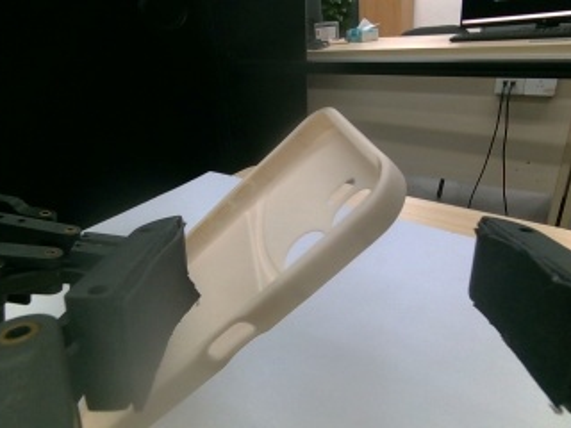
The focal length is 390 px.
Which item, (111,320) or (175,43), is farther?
(175,43)

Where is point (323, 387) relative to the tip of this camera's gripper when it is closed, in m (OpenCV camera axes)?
(0.015, 0.111, 0.147)

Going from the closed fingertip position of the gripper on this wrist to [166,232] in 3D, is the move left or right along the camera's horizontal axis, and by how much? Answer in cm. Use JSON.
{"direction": "left", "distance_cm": 3.8}

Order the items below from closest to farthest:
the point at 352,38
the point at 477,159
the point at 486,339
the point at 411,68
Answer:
the point at 486,339
the point at 411,68
the point at 477,159
the point at 352,38

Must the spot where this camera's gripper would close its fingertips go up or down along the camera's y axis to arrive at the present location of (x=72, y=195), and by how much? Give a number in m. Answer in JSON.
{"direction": "up", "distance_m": 0.069}

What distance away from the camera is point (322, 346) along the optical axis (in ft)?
0.956

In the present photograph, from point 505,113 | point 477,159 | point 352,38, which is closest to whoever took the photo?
point 505,113

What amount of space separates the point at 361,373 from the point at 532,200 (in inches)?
54.79

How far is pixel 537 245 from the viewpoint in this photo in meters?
0.089

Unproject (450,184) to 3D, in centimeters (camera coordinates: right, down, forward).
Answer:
(75.9, -13.5, 176.1)

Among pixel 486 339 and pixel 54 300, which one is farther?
pixel 54 300

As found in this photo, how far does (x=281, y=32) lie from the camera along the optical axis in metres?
1.308

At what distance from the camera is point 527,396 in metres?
0.235

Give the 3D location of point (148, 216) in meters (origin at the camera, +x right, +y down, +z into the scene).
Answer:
(-0.183, 0.004, 0.525)

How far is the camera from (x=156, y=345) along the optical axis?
0.078 metres

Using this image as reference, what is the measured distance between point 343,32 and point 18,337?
2146 millimetres

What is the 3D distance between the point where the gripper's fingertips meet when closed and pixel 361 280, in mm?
256

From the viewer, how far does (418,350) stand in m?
0.277

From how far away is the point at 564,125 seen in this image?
1.212m

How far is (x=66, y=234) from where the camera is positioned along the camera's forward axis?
0.613 ft

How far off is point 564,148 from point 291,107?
919mm

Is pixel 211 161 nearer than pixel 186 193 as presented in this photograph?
No

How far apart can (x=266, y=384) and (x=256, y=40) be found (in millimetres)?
1330

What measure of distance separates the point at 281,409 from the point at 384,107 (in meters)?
1.460

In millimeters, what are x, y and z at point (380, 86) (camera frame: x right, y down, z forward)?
(376, -502, 1512)

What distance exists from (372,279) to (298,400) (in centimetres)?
13.8

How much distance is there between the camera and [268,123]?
4.906 feet
